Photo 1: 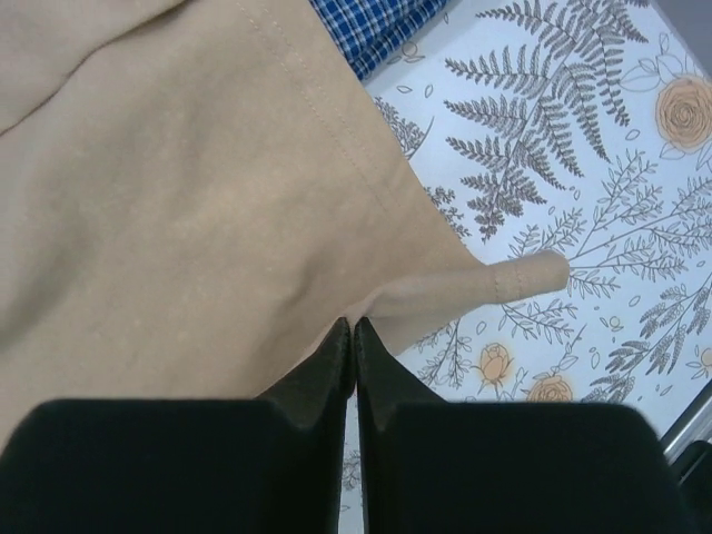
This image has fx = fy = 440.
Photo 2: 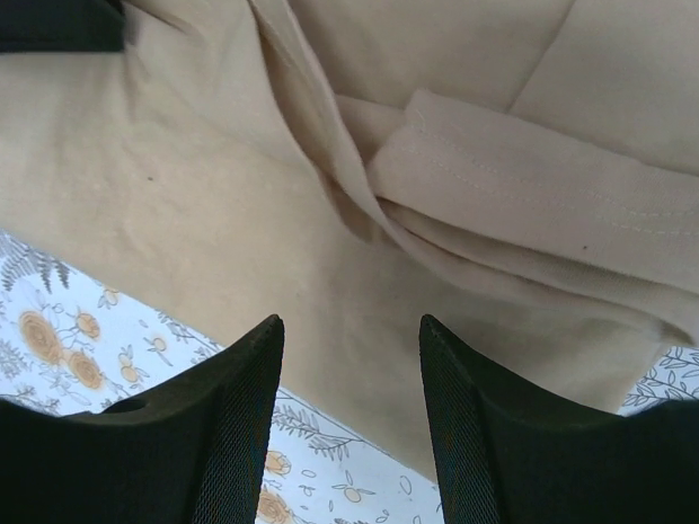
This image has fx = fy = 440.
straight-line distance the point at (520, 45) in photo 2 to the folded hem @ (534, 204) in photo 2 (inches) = 2
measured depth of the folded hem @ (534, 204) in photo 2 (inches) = 5
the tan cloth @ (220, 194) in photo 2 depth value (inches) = 8
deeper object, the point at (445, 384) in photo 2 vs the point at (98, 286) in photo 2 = point at (98, 286) in photo 2
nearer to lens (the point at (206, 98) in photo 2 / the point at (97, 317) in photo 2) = point at (206, 98) in photo 2
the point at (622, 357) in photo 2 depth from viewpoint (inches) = 5
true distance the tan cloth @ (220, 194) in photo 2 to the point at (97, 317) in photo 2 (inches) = 5
